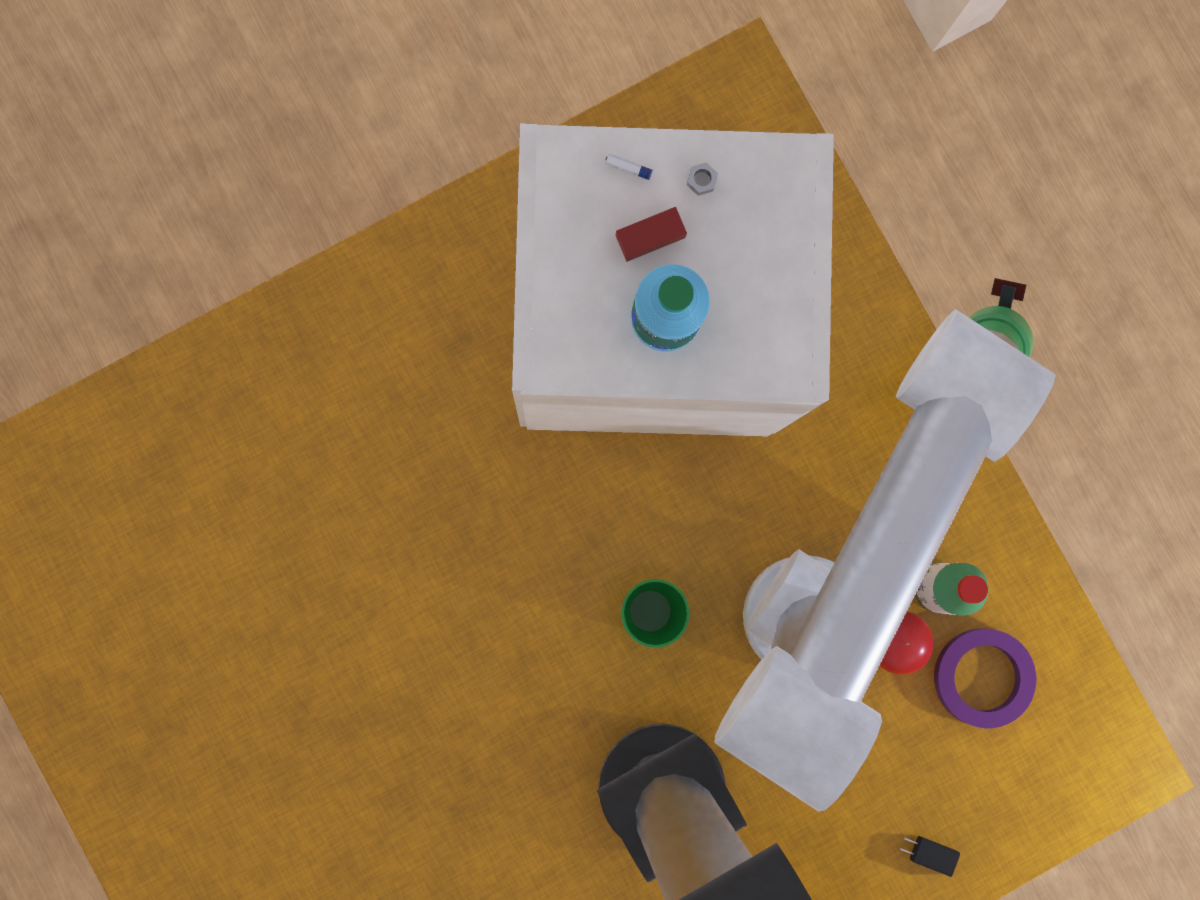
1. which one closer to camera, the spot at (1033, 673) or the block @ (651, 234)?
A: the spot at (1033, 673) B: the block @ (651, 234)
B
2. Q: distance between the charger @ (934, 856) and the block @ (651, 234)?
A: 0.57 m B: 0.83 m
B
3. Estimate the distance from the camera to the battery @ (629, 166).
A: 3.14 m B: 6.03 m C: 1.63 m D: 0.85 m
C
